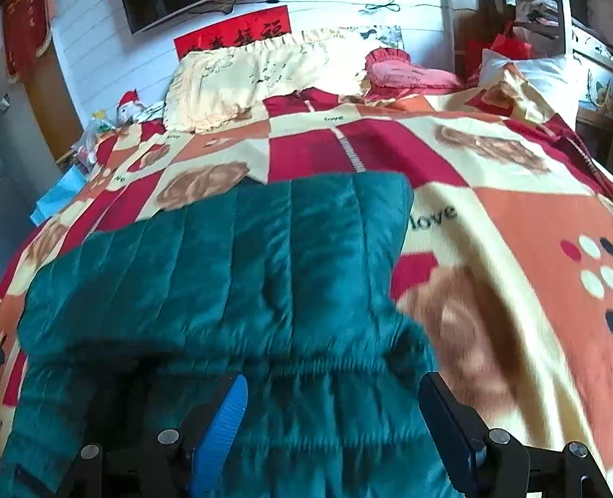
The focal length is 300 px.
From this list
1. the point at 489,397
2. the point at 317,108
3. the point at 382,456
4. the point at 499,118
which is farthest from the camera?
the point at 317,108

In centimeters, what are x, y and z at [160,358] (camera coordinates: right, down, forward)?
(-11.4, 7.9, 19.5)

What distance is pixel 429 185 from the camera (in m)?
0.330

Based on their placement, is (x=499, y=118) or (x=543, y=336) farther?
(x=499, y=118)

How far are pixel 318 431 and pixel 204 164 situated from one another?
1.862ft

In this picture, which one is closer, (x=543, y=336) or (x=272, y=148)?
(x=543, y=336)

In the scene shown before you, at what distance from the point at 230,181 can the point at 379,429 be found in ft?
1.421

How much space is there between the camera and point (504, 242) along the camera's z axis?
254 millimetres

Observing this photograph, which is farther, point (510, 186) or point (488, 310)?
point (510, 186)

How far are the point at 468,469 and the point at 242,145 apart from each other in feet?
2.069

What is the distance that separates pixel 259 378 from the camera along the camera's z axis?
17.5 centimetres

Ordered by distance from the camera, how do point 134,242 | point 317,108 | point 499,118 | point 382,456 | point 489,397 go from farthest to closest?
point 317,108, point 499,118, point 134,242, point 489,397, point 382,456

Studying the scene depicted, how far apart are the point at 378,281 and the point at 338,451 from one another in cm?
10.9

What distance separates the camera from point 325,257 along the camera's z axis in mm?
195

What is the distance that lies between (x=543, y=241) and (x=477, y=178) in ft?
0.435

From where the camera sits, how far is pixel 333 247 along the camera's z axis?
0.199m

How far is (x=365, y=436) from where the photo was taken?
132mm

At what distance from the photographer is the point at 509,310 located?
0.615 ft

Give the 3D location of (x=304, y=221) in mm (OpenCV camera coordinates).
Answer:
(-2, -21, 222)

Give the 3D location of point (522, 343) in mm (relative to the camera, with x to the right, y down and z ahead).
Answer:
(157, 62, 164)

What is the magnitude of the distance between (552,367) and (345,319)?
0.524 feet

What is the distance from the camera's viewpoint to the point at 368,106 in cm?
77.8

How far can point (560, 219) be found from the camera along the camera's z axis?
27.3 cm
